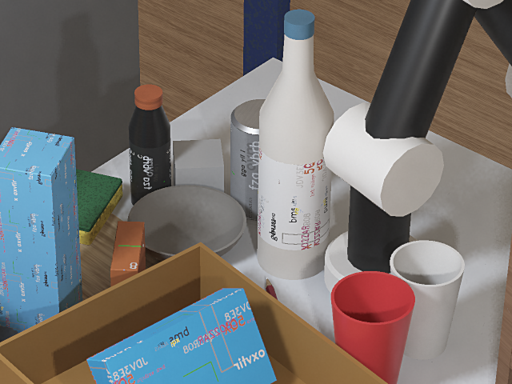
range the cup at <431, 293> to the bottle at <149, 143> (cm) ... 38
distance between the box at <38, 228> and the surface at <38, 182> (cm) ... 6
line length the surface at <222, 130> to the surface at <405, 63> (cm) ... 43
